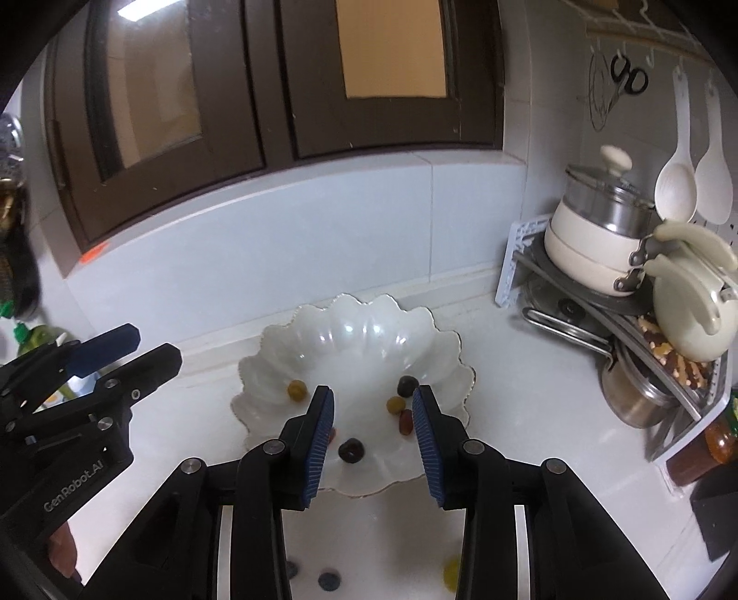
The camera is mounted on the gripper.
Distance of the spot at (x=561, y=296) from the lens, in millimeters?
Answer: Approx. 441 mm
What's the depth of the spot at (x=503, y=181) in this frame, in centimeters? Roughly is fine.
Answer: Approx. 38 cm
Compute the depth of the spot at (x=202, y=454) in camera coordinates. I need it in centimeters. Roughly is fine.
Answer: Approx. 30 cm
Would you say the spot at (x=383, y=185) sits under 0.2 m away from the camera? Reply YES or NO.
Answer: NO
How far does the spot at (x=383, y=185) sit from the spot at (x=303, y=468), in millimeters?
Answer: Approx. 346 mm
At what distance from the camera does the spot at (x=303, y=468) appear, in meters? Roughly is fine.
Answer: Approx. 0.07 m
